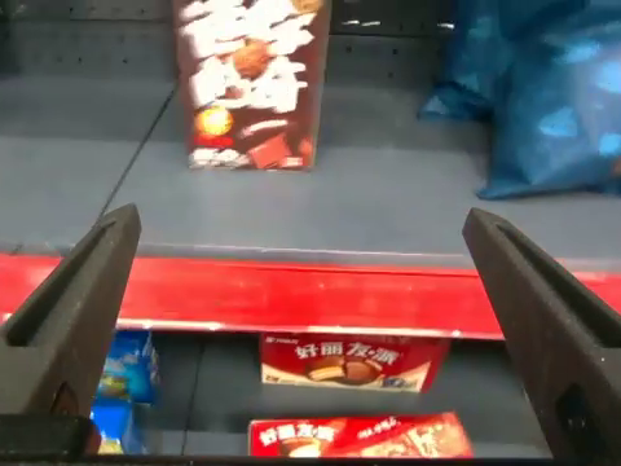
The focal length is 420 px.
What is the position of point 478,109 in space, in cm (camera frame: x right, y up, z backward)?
(15.9, 11.7, -41.5)

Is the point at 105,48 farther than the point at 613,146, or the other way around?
the point at 105,48

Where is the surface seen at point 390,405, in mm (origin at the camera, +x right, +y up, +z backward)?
(119, -259, -646)

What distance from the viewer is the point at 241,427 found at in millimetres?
603

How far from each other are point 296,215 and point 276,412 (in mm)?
446

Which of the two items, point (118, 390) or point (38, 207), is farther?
point (118, 390)

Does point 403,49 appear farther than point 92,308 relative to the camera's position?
Yes

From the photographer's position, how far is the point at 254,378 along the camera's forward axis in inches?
26.05

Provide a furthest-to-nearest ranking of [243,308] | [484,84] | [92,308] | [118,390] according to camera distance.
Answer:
1. [118,390]
2. [484,84]
3. [243,308]
4. [92,308]

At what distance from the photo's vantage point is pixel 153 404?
618 mm

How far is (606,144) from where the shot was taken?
0.926ft

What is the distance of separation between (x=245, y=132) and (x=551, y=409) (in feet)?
0.869

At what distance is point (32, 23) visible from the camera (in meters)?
0.433

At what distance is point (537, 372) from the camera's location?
95 millimetres

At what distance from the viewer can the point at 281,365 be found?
642 millimetres

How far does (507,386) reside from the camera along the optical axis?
0.687 m

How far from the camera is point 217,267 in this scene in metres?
0.241

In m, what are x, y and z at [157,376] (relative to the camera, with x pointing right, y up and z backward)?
(-0.230, -0.215, -0.622)

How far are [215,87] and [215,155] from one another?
51 mm

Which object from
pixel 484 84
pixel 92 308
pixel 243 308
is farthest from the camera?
pixel 484 84

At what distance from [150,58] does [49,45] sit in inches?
4.37

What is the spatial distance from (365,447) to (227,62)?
0.418 m

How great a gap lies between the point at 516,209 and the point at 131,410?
0.420 meters
